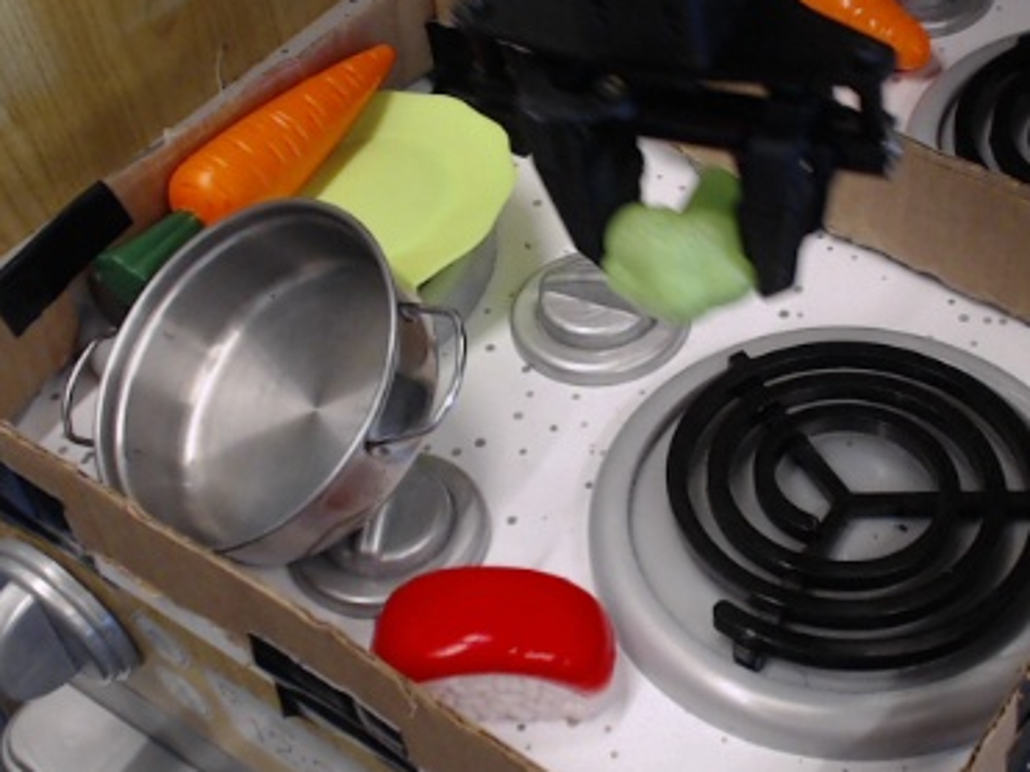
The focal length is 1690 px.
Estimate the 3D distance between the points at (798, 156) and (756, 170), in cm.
1.1
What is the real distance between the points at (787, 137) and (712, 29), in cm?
2.8
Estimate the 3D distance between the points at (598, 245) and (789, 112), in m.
0.071
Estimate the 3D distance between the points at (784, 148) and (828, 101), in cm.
1.9
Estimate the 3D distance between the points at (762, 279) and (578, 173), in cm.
4.9
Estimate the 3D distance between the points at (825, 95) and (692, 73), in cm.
3.1
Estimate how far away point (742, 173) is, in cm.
36.4
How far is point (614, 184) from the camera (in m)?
0.409
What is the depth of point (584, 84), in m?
0.382
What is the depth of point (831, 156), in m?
0.363
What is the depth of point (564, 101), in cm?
37.9
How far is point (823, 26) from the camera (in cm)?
35.6
